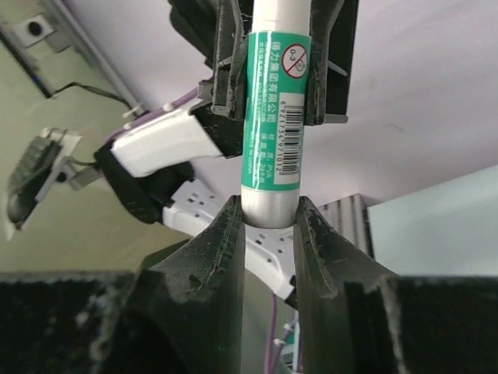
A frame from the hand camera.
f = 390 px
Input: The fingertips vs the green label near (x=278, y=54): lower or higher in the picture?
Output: lower
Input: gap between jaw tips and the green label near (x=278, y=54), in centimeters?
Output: 6.1
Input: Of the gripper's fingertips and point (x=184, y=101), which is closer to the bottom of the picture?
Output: the gripper's fingertips
